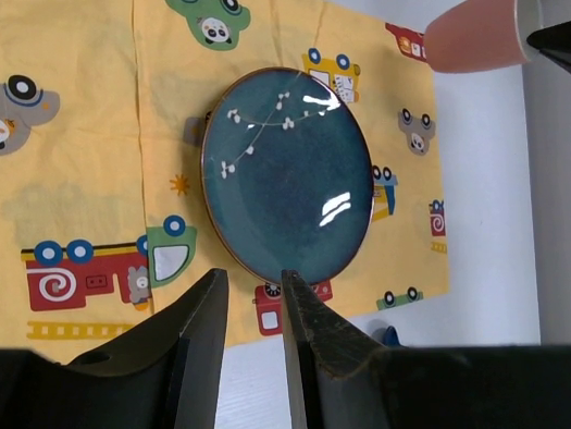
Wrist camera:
In relation to the yellow cartoon-print placemat at <87, 71>, is the pink cup right or left in the image? Right
Lateral avoidance of the blue plate at <288, 180>: which direction should the gripper move? Left
Which way in the image, up or down, should the robot move the blue plate at <288, 180> to put it at the pink cup? Up
Assuming the blue plate at <288, 180> stays put, should the yellow cartoon-print placemat at <87, 71> be carried down or up in the picture to reach it? Down
